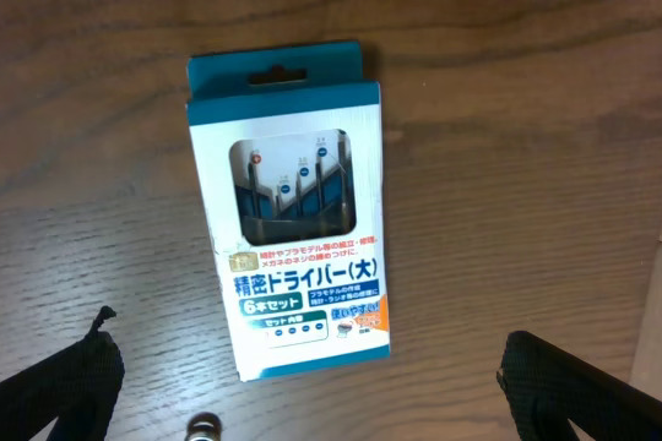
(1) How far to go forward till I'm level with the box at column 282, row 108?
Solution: The box at column 282, row 108 is 8.7 cm ahead.
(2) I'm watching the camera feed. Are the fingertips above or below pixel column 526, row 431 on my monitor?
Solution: In the picture, the fingertips are above pixel column 526, row 431.
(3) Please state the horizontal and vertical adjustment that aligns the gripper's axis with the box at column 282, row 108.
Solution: The gripper should go 1.0 cm left and 4.6 cm up.
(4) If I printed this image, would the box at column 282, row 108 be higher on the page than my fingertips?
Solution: Yes.
